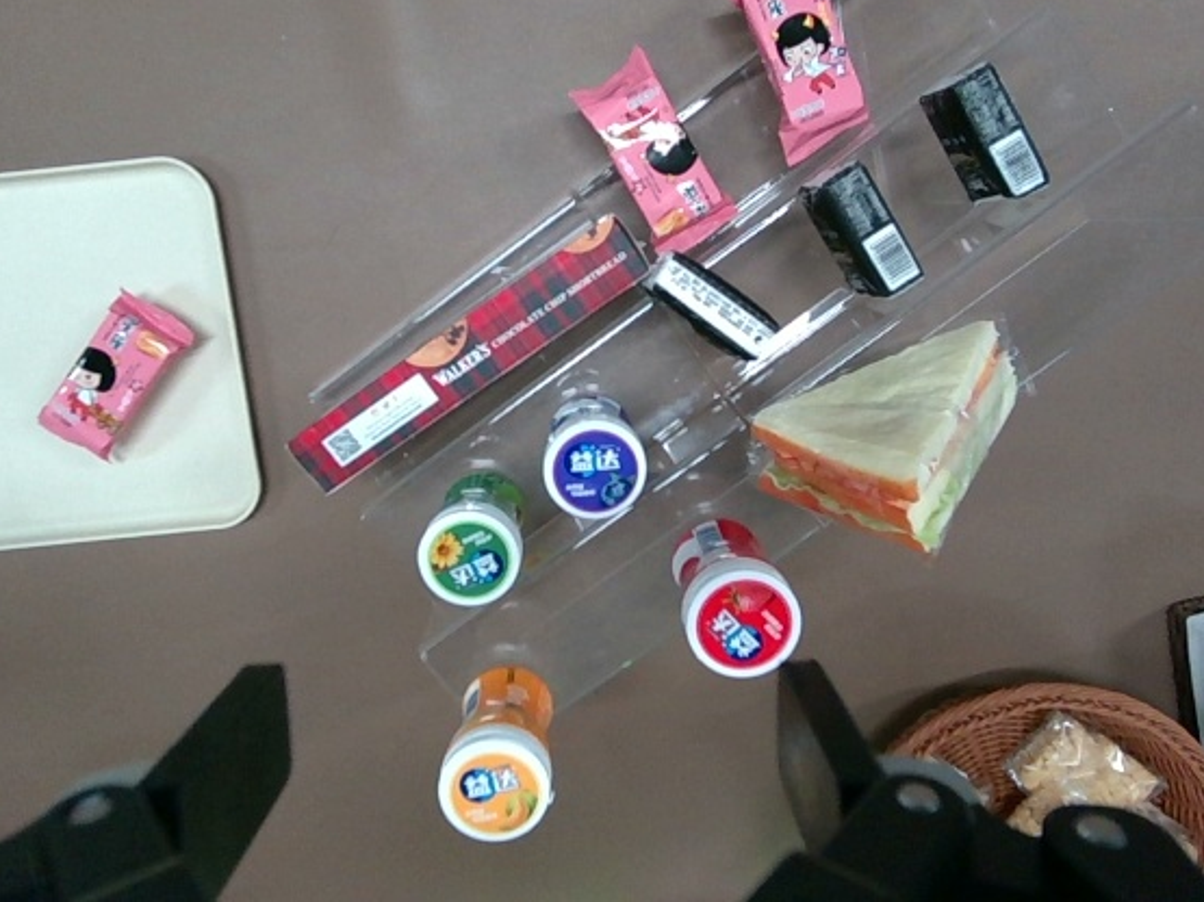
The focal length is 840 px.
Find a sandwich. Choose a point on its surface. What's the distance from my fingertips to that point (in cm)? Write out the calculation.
Where the fingertips would meet: pixel (540, 670), depth: about 15.5 cm
Sandwich: pixel (879, 447), depth: about 37.4 cm
Ahead = object depth - fingertip depth = 37.4 - 15.5 = 21.9 cm
Right of the fingertips: about 13.8 cm
Down from the fingertips: about -2.4 cm
Straight-line distance = sqrt(ahead^2 + right^2 + down^2) = sqrt(21.9^2 + 13.8^2 + (-2.4)^2) = 26.0 cm
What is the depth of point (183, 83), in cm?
56.9
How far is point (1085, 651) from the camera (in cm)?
64.0
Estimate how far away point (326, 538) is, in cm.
61.9
